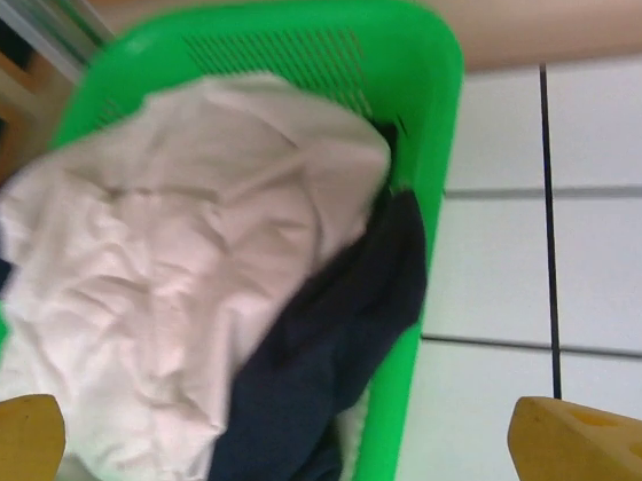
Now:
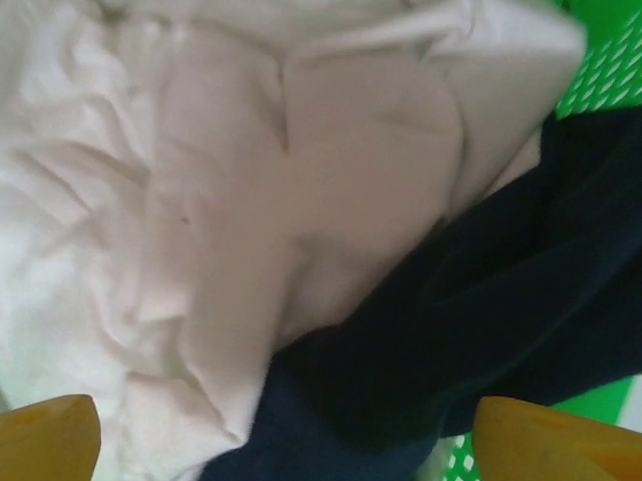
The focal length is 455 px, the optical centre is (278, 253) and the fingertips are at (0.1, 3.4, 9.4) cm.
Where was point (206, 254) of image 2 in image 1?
[189, 326]
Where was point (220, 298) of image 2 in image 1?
[201, 350]
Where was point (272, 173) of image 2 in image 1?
[219, 270]
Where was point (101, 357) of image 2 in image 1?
[137, 408]
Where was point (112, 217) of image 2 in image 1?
[131, 316]
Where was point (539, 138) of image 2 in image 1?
[366, 215]
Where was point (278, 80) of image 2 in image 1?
[215, 214]
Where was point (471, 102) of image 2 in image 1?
[322, 204]
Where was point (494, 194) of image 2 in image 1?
[336, 256]
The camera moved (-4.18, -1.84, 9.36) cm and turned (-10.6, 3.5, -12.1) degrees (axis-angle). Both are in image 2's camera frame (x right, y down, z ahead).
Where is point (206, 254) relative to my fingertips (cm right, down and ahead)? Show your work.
Same point in image 1: (189, 326)
Lens distortion: small
With the camera's turn undone = (189, 326) rotated by (10.6, -3.5, 12.1) degrees = (156, 219)
Disparity in x = 156 - 206 = -50 px
Pixels from centre = 156 - 278 = -122 px
Depth = (focal length * move right - pixels from centre * move ahead) / disparity = (455 * (-4.18) - (-122) * 9.36) / (-50) = (-1901.9 - (-1141.92)) / (-50) = -759.98 / (-50) = 15.2 cm
Right of the camera = (x - centre x) * depth / focal length = (206 - 278) * 15.2 / 455 = -2.4 cm
Down from the camera = (y - centre y) * depth / focal length = (254 - 253) * 15.2 / 455 = 0.0 cm
Offset = (right, down, depth) - fingertips = (-2.4, 0.0, 15.2) - (0.1, 3.4, 9.4) = (-2.5, -3.4, 5.8) cm
Between the fingers? no
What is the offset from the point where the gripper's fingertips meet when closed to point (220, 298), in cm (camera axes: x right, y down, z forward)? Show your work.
Same point in image 1: (201, 350)
Lens distortion: small
With the camera's turn undone = (201, 350) rotated by (10.6, -3.5, 12.1) degrees = (164, 245)
Disparity in x = 164 - 220 = -56 px
Pixels from centre = 164 - 278 = -114 px
Depth = (focal length * move right - pixels from centre * move ahead) / disparity = (455 * (-4.18) - (-114) * 9.36) / (-56) = (-1901.9 - (-1067.04)) / (-56) = -834.86 / (-56) = 14.9 cm
Right of the camera = (x - centre x) * depth / focal length = (220 - 278) * 14.9 / 455 = -1.9 cm
Down from the camera = (y - centre y) * depth / focal length = (298 - 253) * 14.9 / 455 = 1.5 cm
Offset = (right, down, depth) - fingertips = (-1.9, 1.5, 14.9) - (0.1, 3.4, 9.4) = (-2.0, -1.9, 5.5) cm
Between the fingers? no
